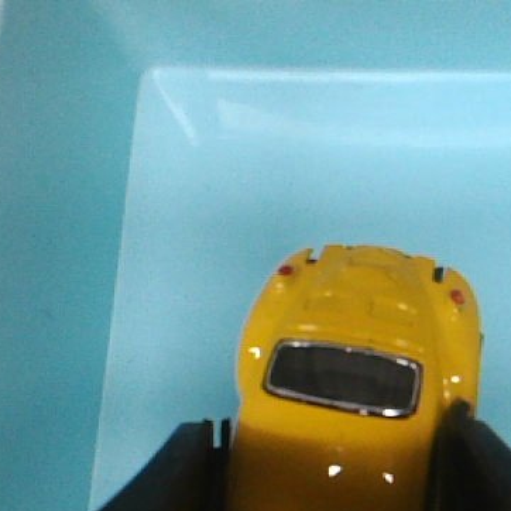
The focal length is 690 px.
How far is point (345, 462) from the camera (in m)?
0.110
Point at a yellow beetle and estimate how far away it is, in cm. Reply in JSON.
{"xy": [362, 339], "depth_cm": 11.6}
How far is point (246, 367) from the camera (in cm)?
11.9
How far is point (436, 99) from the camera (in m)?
0.300
